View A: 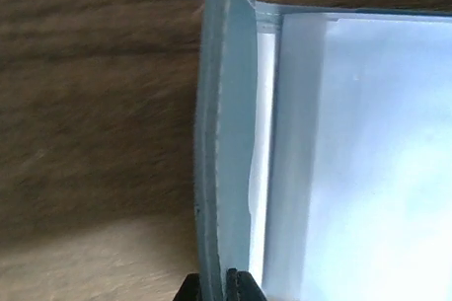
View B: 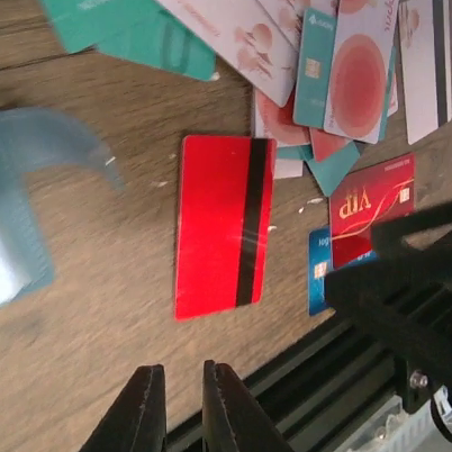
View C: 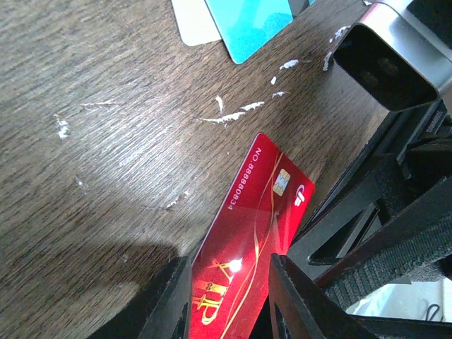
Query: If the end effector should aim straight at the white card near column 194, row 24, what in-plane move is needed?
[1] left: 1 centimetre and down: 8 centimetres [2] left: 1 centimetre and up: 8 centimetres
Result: 2
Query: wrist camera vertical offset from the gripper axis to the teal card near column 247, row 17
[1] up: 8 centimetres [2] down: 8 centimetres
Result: 1
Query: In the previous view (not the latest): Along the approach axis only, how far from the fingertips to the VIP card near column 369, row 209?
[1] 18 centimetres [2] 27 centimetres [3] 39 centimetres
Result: 1
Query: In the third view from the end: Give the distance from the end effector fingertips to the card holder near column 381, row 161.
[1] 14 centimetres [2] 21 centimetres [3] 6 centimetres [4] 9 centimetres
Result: 3
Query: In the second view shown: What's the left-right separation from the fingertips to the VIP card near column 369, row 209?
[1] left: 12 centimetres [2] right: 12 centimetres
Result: 2
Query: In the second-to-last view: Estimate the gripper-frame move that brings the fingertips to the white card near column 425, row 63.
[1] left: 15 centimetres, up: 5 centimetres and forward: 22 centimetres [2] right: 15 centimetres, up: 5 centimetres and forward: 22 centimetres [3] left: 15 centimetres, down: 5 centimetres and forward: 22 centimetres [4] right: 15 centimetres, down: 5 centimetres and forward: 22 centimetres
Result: 2
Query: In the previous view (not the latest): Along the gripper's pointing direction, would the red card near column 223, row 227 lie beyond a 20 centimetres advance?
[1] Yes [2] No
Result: 2
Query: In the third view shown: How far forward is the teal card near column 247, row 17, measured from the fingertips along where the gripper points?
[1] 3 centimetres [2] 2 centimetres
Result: 1
